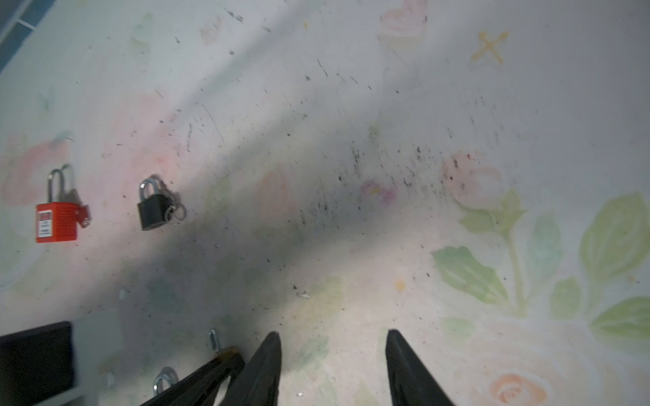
[request] Would you be wrong to say the red padlock at [59, 216] is in neither the centre nor the right of the picture?
[reply] no
[request] After a horizontal flip of this photo, the small padlock at [156, 206] would be on which side of the gripper: right or left?
[reply] right
